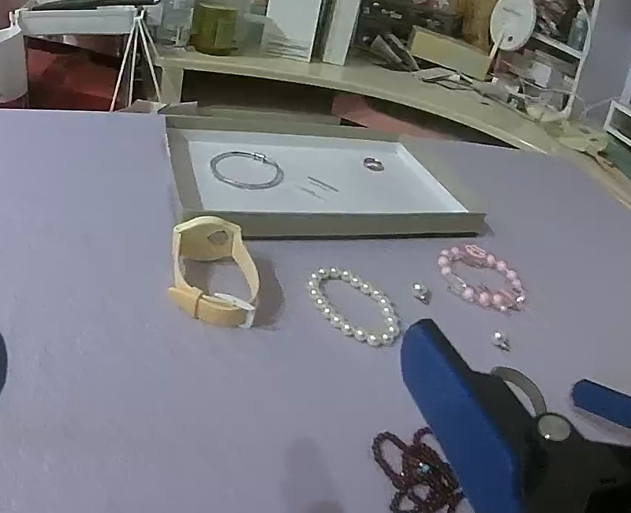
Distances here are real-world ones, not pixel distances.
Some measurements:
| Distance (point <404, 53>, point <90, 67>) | 73.5 cm. |
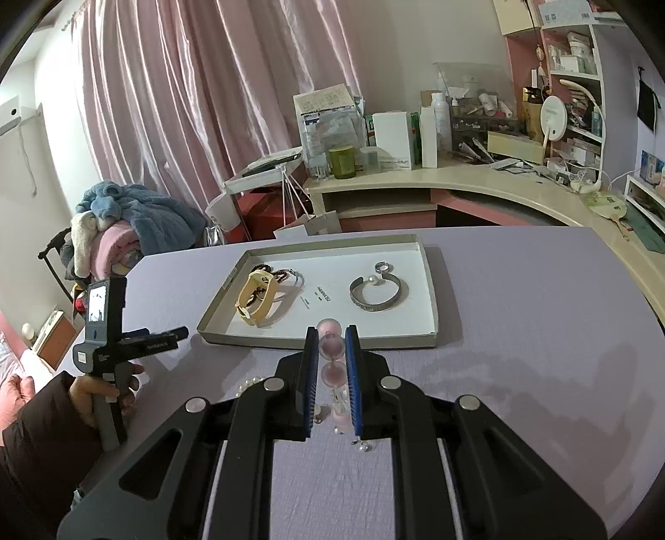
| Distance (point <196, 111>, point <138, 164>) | 57.8 cm. |
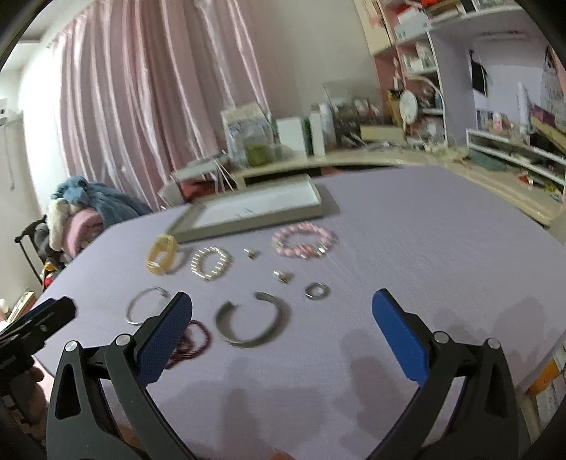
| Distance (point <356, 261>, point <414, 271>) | 7.5 cm. |
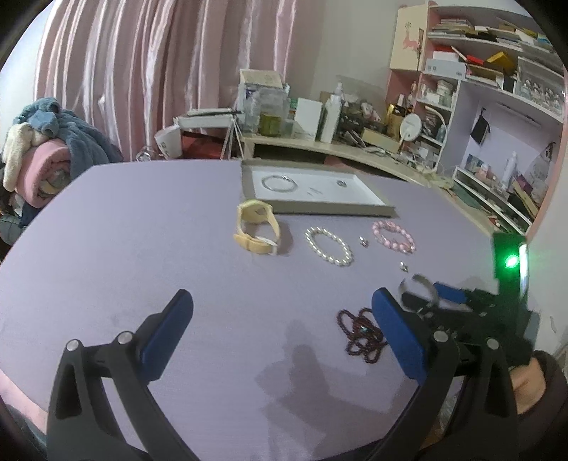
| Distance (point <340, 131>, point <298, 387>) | 119.0 cm. |
